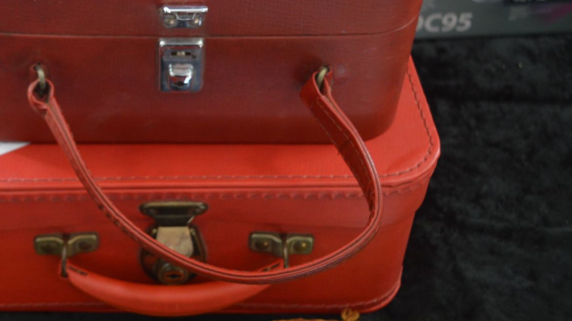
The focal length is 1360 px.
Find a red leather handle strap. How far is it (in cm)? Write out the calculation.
Location: (322, 116)
Endpoints: (75, 171), (380, 197)
Size in pixels = √((380 − 75)² + (197 − 171)²) = 306 px
True size ≈ 16.8 cm
Depth = focal length × true size / size in pixels = 1360 × 16.8 / 306 = 74.7 cm
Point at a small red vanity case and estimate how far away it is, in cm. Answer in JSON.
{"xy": [177, 205], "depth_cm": 80.3}
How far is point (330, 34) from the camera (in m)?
0.753
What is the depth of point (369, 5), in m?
0.741
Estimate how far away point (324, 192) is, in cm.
79.8
